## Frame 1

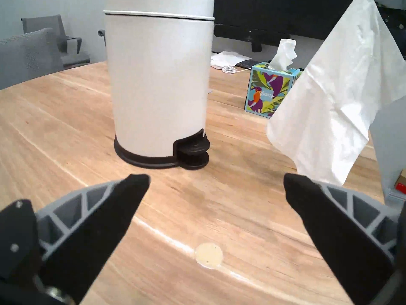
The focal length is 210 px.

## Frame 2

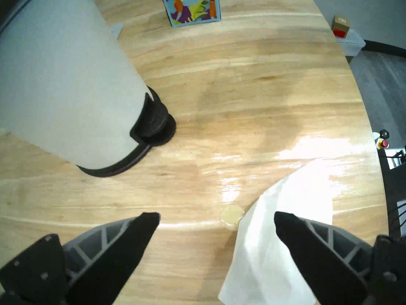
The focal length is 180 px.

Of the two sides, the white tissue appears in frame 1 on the right.
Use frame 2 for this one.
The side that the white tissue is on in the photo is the right.
